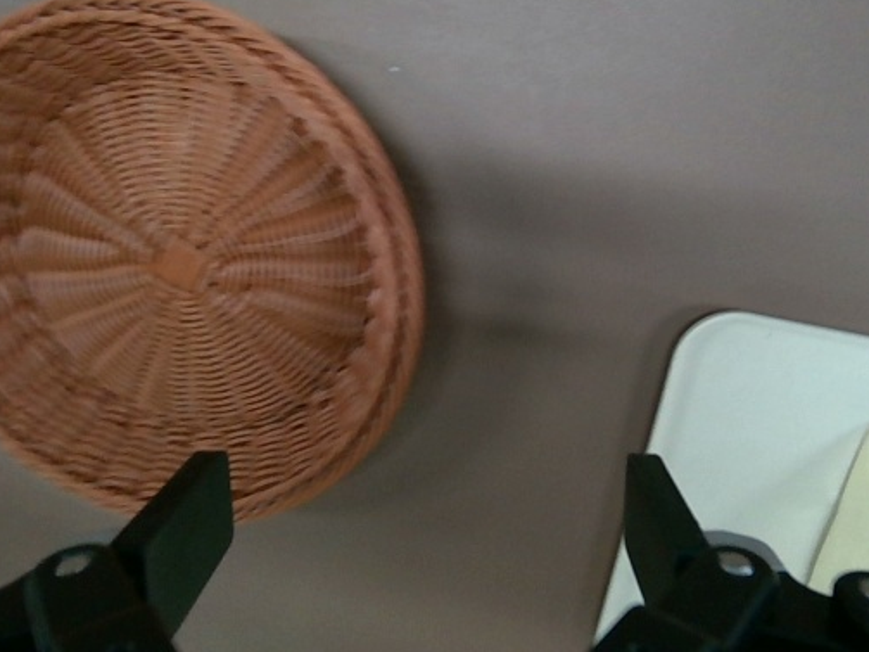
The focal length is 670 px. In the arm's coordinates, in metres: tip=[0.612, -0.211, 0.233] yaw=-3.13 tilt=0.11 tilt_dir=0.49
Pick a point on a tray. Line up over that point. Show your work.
Tray: at (755, 410)
Where the gripper would land: (497, 252)
Offset right in the image ≈ 0.152 m
Offset up in the image ≈ -0.094 m
Image right, in the arm's axes = (cos(yaw), sin(yaw)) = (cos(-3.13), sin(-3.13)) = (-1.000, -0.012)
Image up, in the arm's axes = (-sin(yaw), cos(yaw)) = (0.012, -1.000)
Move = offset right × image right + offset up × image up = 0.152 × (-1.000, -0.012) + (-0.094) × (0.012, -1.000) = (-0.153, 0.092) m
Target = tip + move = (0.612, -0.211) + (-0.153, 0.092) = (0.459, -0.119) m
Length of the move = √((-0.153)² + 0.092²) = 0.179 m
Lined up before the move (within 0.02 m)? 0.179 ≥ 0.02, so no
